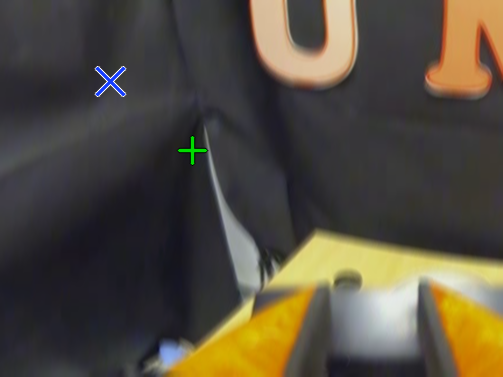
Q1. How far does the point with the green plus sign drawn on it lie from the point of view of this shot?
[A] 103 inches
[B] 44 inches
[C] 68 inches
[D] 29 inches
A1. [B] 44 inches

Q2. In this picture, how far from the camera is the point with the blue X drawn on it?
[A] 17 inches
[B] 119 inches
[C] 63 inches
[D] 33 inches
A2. [D] 33 inches

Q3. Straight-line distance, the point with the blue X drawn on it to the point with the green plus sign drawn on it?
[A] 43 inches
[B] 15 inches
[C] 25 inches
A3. [B] 15 inches

